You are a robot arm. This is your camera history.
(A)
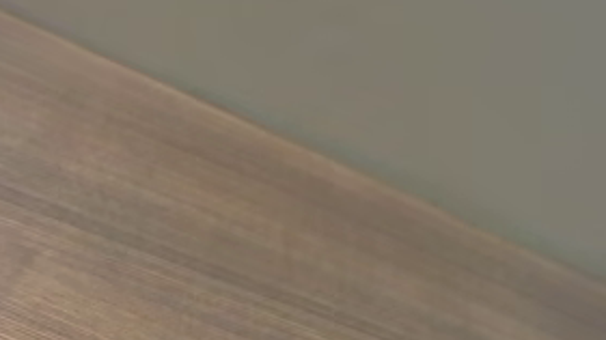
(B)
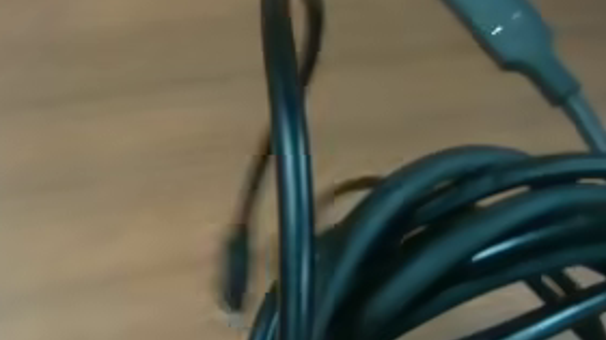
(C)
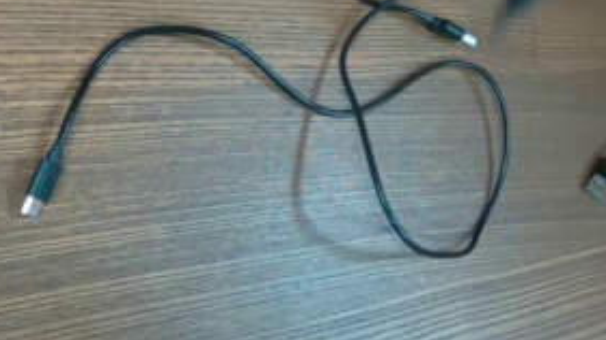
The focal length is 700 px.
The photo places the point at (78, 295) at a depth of 10.9 in.
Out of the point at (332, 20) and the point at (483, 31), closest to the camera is the point at (332, 20).
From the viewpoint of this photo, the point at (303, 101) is 13.7 in away.
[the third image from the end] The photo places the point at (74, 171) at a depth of 17.2 in.
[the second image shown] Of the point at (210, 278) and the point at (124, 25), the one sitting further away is the point at (124, 25).
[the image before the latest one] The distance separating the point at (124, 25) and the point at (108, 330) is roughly 7.0 in.
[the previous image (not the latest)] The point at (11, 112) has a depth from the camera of 14.1 in.
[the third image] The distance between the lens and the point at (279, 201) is 13.2 in.
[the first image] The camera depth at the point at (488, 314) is 20.9 in.
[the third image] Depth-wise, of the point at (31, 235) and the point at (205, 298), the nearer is the point at (31, 235).
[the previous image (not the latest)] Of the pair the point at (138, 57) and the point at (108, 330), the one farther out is the point at (138, 57).
